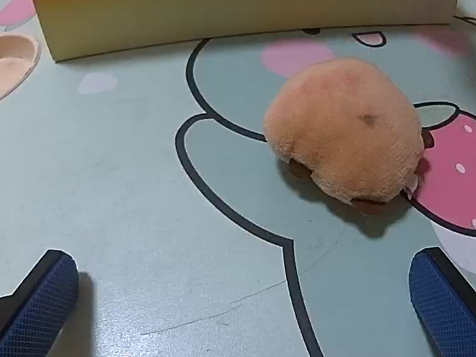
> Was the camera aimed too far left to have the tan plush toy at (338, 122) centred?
yes
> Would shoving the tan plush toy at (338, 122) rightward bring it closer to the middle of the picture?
no
